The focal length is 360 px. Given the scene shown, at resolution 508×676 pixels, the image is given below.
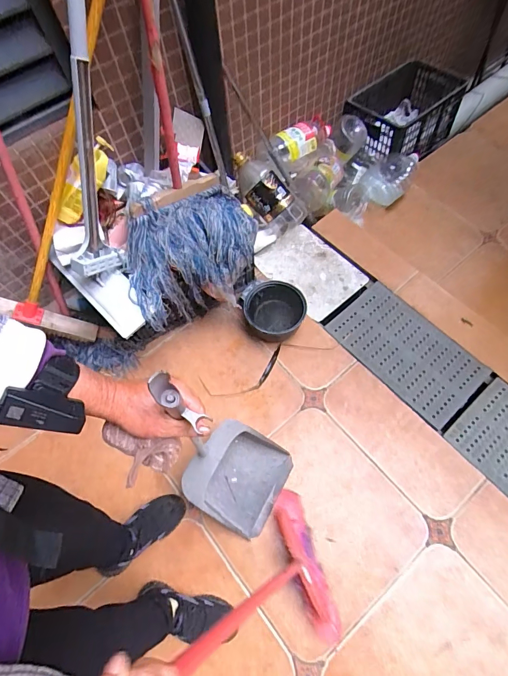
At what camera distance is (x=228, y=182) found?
1205mm

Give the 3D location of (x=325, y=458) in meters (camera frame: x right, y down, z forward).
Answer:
(0.207, 0.351, 1.051)

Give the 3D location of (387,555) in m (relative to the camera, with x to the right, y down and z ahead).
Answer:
(0.339, 0.551, 0.918)

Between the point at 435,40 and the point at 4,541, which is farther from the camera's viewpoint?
the point at 435,40

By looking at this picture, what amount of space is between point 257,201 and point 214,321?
1.693 ft

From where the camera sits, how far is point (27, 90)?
1.080m

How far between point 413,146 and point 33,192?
1.567 meters

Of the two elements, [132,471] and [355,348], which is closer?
[132,471]

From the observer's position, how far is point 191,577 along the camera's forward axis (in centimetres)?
93.9

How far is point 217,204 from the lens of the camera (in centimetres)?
110.1

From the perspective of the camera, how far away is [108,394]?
392 mm

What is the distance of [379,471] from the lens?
1022 millimetres

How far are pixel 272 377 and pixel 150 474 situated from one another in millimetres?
465

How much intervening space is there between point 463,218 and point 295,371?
1.029m

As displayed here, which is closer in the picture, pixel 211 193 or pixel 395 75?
pixel 211 193

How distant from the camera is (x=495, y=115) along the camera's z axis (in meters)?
1.738

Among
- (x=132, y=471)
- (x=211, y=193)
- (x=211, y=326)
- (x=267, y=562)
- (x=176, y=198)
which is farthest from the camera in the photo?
(x=211, y=326)

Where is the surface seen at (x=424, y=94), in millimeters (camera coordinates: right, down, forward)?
(850, -1215, 1810)

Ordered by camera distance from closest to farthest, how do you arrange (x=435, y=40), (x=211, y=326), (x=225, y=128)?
(x=211, y=326)
(x=225, y=128)
(x=435, y=40)

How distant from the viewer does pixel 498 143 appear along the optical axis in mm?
1642

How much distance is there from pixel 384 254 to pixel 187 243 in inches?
31.55

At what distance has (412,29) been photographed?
1.567 m

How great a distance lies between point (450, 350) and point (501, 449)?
323mm
